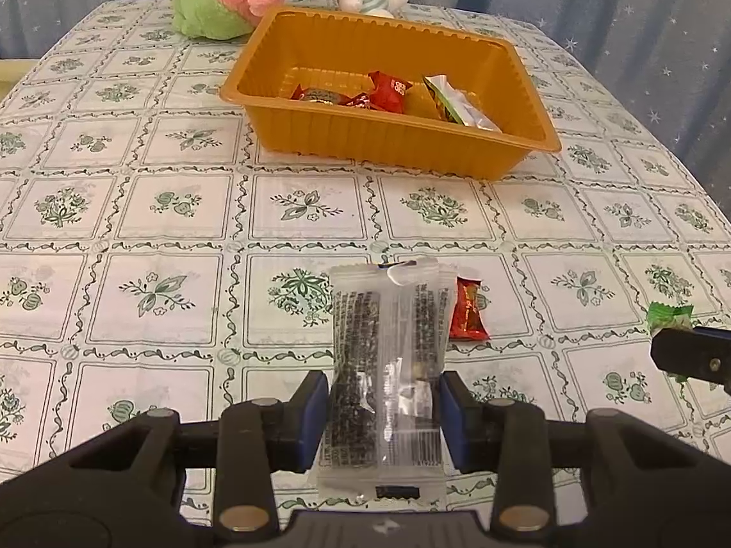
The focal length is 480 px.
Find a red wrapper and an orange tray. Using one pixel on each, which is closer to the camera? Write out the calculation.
Red wrapper: pixel (467, 326), depth ≈ 29.2 cm
Orange tray: pixel (300, 46), depth ≈ 47.4 cm
Compare the depths: 29.2 < 47.4
Closer to the camera: red wrapper
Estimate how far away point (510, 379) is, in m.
0.28
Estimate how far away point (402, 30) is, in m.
0.47
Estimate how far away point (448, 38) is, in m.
0.47
